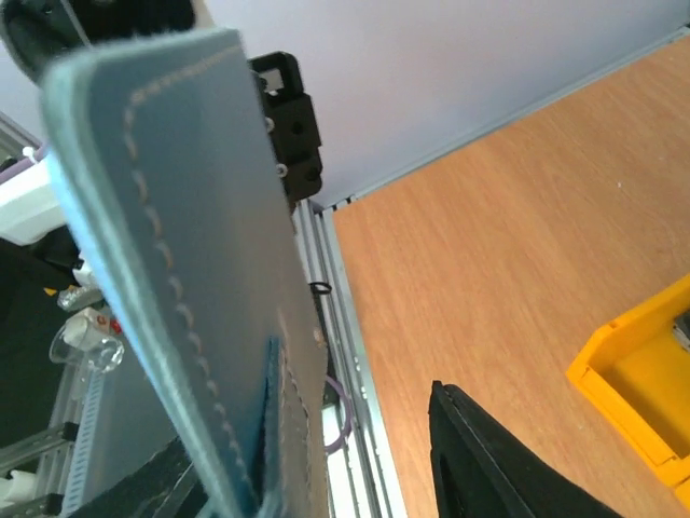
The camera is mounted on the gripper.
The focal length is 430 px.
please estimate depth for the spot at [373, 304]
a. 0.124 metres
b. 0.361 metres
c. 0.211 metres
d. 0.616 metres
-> d
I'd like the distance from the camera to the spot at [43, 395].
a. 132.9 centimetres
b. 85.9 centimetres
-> b
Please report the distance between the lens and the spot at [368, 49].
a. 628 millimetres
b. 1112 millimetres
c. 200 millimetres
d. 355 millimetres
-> a
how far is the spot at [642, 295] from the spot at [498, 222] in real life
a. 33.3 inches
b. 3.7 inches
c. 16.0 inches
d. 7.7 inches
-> d
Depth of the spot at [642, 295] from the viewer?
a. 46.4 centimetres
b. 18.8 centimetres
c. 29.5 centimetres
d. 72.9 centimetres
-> a
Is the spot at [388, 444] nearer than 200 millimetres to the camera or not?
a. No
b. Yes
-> a
